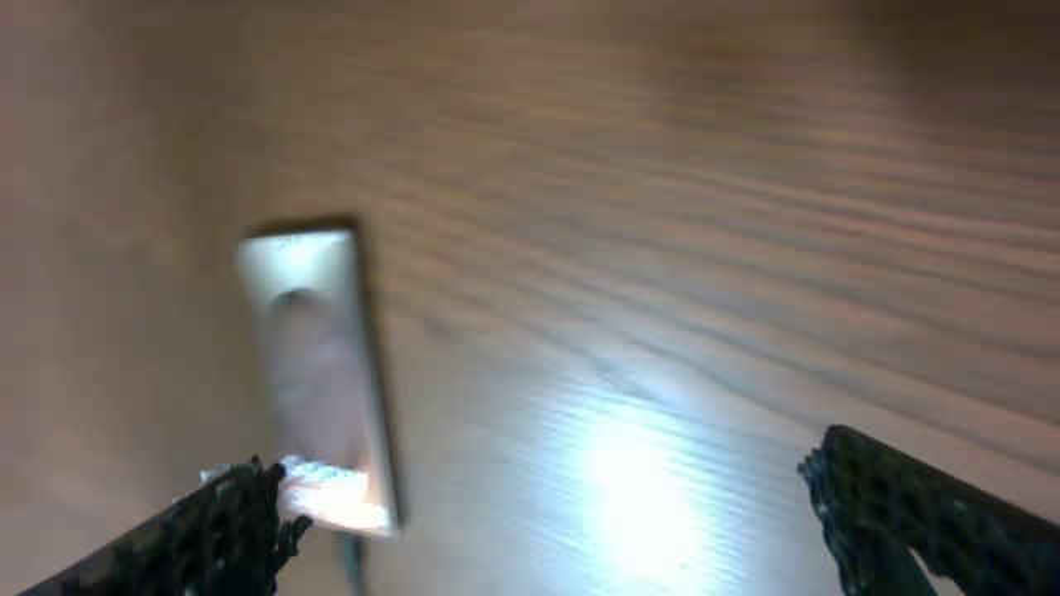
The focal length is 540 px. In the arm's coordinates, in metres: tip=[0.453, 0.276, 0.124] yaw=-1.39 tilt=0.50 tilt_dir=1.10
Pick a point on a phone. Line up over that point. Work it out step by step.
Phone: pixel (303, 259)
Where the gripper would land: (655, 346)
Gap right in the picture ≈ -0.174 m
Gap up in the picture ≈ 0.029 m
Picture right, in the arm's axes = (cos(yaw), sin(yaw)) = (cos(-1.39), sin(-1.39)) = (0.180, -0.984)
Picture up, in the arm's axes = (-sin(yaw), cos(yaw)) = (0.984, 0.180)
Move = gap right × picture right + gap up × picture up = -0.174 × (0.180, -0.984) + 0.029 × (0.984, 0.180) = (-0.003, 0.176) m
New position = tip + move = (0.453, 0.276) + (-0.003, 0.176) = (0.450, 0.452) m
Distance to move = √((-0.003)² + 0.176²) = 0.176 m
Lined up before the move (within 0.02 m)? 0.176 ≥ 0.02, so no
